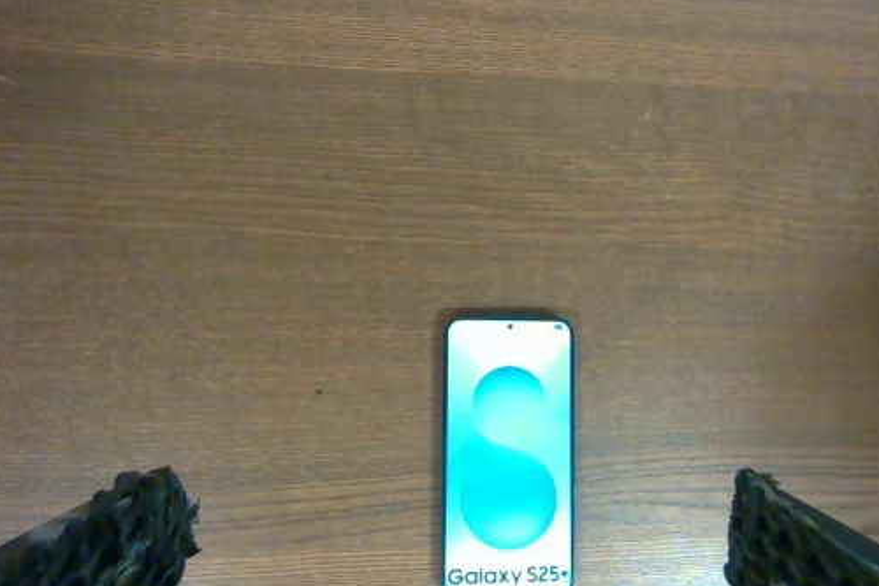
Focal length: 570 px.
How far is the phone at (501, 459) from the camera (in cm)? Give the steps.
True span ≈ 7.3 cm
Opposite edges: (445, 459), (572, 459)
Apparent span = 572 - 445 = 127 px
Depth = focal length * true span / apparent span = 570 * 7.3 / 127 = 32.8 cm
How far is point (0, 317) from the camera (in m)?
0.307
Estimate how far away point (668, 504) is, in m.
0.345
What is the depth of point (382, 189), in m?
0.340
